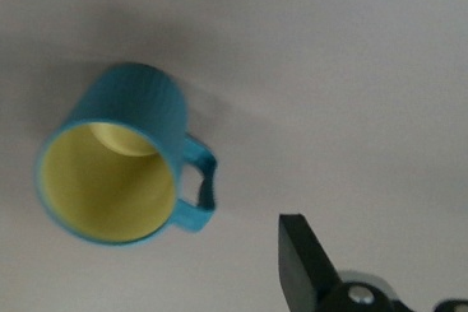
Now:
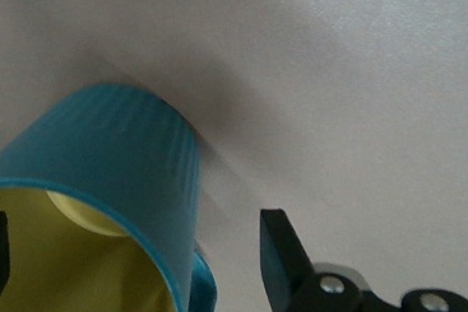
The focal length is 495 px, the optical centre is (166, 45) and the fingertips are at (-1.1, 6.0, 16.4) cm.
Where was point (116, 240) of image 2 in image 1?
[147, 158]
